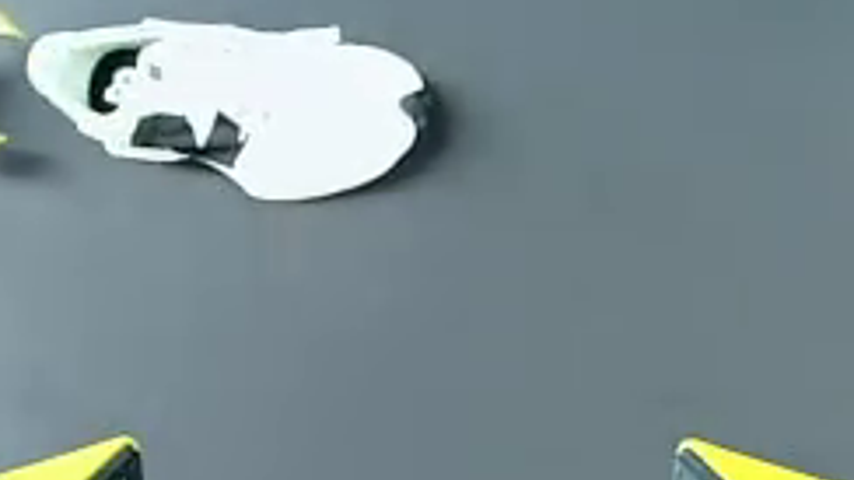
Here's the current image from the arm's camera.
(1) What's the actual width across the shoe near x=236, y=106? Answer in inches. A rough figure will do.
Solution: That'd be about 4 inches.
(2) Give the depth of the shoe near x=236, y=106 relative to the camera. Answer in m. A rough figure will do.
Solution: 0.48 metres from the camera.
